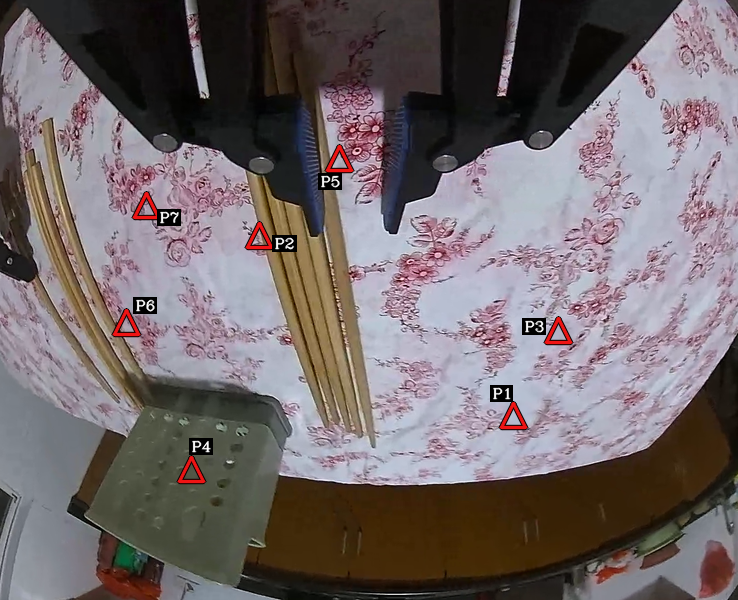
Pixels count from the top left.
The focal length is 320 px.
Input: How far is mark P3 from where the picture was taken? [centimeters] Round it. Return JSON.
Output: {"estimate_cm": 17}
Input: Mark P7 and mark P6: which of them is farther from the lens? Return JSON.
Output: {"estimate": "mark P6"}
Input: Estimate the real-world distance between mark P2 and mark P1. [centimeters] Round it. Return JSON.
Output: {"estimate_cm": 22}
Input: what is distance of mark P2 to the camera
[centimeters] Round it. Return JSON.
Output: {"estimate_cm": 14}
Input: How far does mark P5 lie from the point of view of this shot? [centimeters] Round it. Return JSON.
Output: {"estimate_cm": 12}
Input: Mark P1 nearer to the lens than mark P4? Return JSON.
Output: {"estimate": false}
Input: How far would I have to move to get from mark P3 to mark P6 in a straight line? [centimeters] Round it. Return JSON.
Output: {"estimate_cm": 30}
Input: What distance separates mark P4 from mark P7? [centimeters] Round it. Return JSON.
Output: {"estimate_cm": 17}
